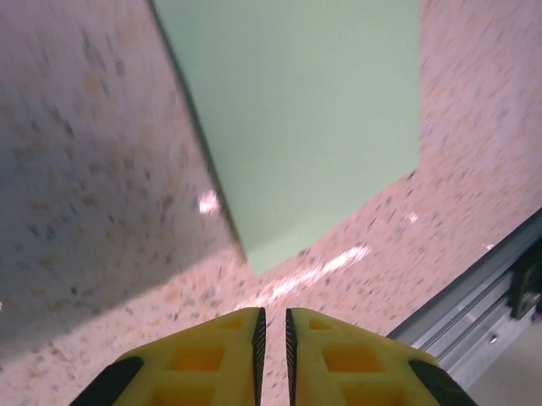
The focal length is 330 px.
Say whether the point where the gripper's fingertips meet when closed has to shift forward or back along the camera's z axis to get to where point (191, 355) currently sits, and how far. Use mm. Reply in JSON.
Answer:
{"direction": "back", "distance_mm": 23}

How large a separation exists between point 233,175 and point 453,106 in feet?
0.391

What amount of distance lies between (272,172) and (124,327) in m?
0.069

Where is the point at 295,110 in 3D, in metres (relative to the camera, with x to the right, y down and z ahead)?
(0.008, -0.031, 0.111)

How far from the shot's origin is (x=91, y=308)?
0.314ft

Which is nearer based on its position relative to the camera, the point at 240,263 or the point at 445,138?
the point at 240,263

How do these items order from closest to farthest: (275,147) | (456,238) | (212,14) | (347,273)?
(212,14) → (275,147) → (347,273) → (456,238)

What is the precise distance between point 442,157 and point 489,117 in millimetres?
43

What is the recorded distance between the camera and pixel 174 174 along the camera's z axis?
0.315 feet

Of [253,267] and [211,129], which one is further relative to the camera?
[253,267]

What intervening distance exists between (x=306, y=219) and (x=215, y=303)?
0.047 metres

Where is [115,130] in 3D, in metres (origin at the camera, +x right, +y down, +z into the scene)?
(-0.040, -0.018, 0.084)

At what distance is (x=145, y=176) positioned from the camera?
0.092 metres

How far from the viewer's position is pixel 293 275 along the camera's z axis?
0.136 metres

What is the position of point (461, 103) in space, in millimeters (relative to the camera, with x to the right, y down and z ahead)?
(94, -49, 161)

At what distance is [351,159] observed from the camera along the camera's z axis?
0.434 ft

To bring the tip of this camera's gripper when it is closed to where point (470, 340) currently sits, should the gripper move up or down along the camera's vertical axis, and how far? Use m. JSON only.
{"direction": "down", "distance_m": 0.082}

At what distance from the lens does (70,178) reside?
0.269 ft

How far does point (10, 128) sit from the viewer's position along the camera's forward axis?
7.3 cm

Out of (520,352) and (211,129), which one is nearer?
(211,129)

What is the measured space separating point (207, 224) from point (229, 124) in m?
0.033

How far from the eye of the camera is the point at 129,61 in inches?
3.18

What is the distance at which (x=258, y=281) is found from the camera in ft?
0.417

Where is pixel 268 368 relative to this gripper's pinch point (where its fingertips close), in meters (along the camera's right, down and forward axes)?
(-0.002, 0.040, 0.054)

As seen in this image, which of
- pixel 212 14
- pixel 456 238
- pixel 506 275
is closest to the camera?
pixel 212 14

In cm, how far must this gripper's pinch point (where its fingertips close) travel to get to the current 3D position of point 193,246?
3.6

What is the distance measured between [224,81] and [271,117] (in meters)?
0.020
